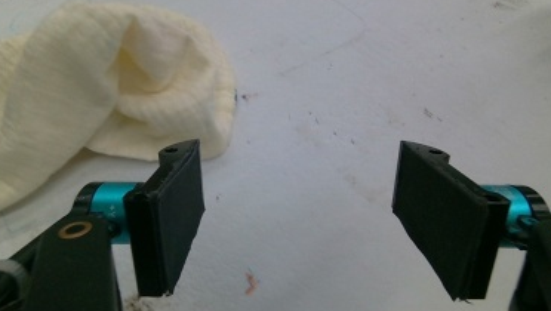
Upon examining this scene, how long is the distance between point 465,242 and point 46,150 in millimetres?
191

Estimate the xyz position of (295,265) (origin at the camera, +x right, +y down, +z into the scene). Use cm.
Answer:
(1.1, 6.0, 17.7)

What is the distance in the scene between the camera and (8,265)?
6.0 cm

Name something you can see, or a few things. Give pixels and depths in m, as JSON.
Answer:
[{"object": "cloth", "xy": [80, 108], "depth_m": 0.171}]

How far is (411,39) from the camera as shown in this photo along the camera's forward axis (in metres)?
0.331

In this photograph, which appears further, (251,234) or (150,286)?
(251,234)

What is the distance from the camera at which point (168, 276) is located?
0.074 meters

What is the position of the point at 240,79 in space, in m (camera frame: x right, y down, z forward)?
(-0.029, -0.062, 0.260)

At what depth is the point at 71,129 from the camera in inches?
6.78

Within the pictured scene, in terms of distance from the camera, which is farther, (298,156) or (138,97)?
(298,156)

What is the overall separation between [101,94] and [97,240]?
14.0 cm

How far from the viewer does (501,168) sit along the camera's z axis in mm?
236

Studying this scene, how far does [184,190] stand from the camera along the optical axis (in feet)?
0.284

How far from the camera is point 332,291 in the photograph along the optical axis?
171 mm

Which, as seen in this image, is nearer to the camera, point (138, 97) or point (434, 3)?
point (138, 97)

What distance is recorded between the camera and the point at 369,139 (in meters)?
0.238

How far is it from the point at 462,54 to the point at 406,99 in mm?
111

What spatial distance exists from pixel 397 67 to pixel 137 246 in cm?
28.8
